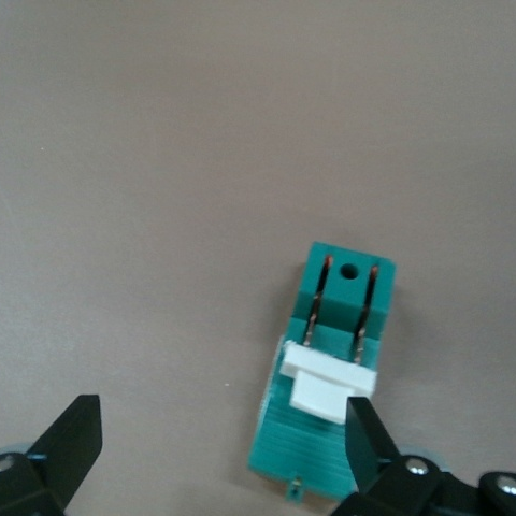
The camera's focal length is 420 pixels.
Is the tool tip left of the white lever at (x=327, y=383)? yes
